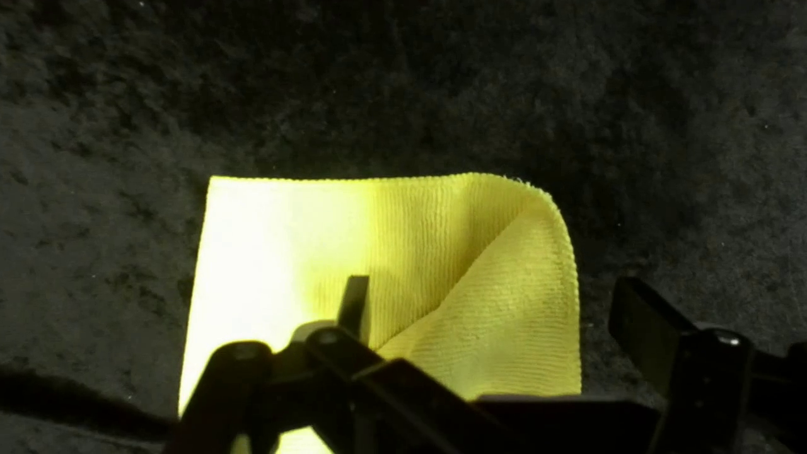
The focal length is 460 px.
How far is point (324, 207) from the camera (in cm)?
17.3
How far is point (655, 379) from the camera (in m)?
0.134
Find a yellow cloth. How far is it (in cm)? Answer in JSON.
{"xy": [455, 240], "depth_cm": 17.5}
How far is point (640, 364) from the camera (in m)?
0.142
